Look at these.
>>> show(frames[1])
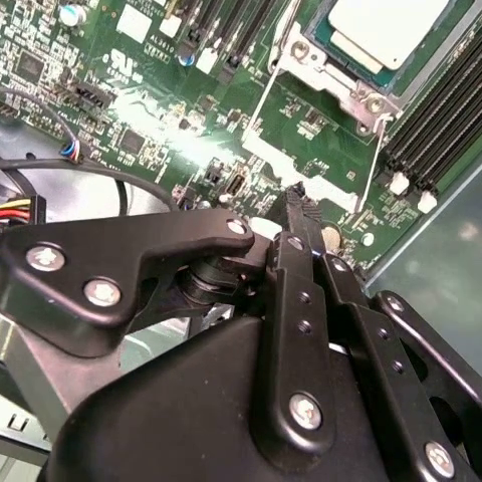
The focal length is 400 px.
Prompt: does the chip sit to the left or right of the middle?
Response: Left.

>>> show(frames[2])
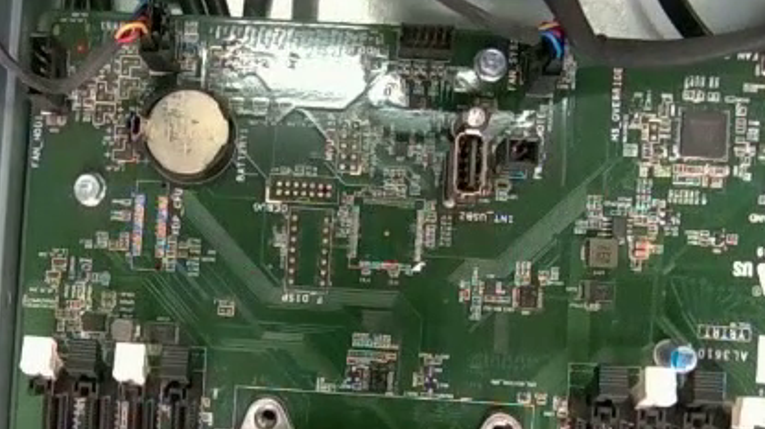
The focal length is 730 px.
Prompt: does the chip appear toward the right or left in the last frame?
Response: Right.

